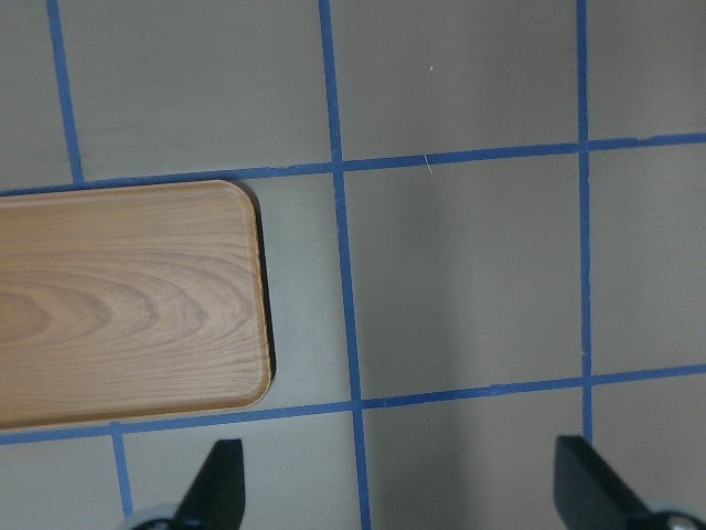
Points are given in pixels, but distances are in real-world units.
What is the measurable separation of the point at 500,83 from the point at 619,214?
0.179 m

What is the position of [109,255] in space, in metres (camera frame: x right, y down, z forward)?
(-0.236, -0.011, 0.491)

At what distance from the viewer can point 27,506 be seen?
0.521 m

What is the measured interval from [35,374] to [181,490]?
0.186m

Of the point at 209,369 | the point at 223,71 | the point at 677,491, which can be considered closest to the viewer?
the point at 223,71

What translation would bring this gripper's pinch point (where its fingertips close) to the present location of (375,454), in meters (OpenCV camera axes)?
(0.008, 0.139, 0.376)

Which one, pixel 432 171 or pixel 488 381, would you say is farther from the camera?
pixel 488 381

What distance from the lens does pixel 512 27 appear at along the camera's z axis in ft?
1.595

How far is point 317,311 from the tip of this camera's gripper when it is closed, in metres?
0.356

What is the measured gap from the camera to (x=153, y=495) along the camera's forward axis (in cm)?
52.8

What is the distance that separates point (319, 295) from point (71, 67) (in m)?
0.311

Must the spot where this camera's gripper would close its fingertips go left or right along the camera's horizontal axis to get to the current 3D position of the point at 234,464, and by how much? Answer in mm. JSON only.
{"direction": "left", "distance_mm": 45}

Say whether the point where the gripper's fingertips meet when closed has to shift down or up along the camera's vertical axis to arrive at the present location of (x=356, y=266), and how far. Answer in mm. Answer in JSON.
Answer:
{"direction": "up", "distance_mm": 58}

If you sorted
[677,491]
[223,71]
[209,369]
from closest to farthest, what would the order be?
[223,71]
[209,369]
[677,491]

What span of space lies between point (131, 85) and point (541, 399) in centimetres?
51.0

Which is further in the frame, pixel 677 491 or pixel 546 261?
pixel 677 491

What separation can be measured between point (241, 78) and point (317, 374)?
0.973 ft

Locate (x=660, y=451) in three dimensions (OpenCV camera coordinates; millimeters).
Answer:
(331, 200, 555)

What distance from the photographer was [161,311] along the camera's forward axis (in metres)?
0.501

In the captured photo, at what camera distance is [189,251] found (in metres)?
0.495

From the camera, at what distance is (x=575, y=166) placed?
1.665 ft

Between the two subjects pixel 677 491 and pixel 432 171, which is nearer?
pixel 432 171

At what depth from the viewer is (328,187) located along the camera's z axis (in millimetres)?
496

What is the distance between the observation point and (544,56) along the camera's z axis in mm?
492

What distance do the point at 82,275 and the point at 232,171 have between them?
176 millimetres

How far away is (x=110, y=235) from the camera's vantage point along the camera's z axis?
489 millimetres

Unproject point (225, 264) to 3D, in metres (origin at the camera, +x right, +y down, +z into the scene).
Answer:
(-0.127, -0.003, 0.498)
